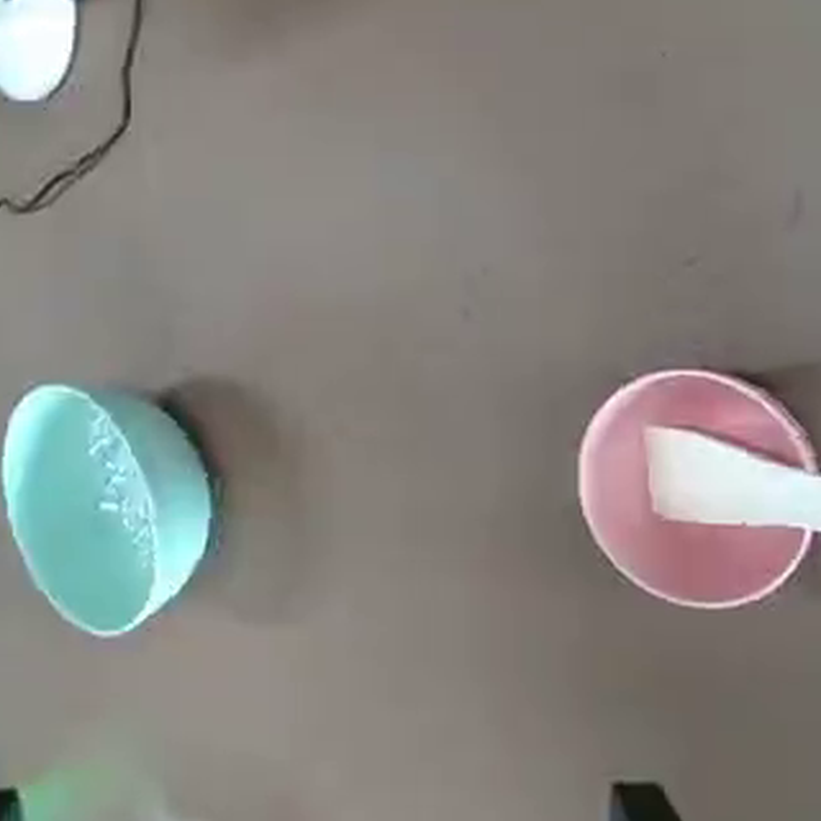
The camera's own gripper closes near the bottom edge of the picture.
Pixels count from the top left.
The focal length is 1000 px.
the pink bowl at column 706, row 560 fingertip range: 40.0 centimetres
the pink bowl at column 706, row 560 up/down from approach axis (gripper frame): 4.9 centimetres down
